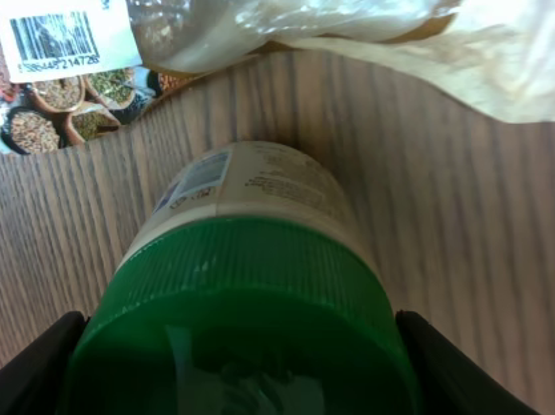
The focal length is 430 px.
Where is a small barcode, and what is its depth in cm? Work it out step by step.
Location: (52, 35)
Opposite edges: (52, 15), (56, 57)
Apparent size = √((56 - 52)² + (57 - 15)²) = 42 px
Physical size ≈ 1.1 cm
Depth = focal length · physical size / apparent size = 430 · 1.1 / 42 = 11.3 cm
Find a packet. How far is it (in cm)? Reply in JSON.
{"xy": [507, 20], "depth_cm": 11.6}
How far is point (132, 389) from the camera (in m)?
0.073
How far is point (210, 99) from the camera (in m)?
0.155
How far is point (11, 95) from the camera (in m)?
0.128
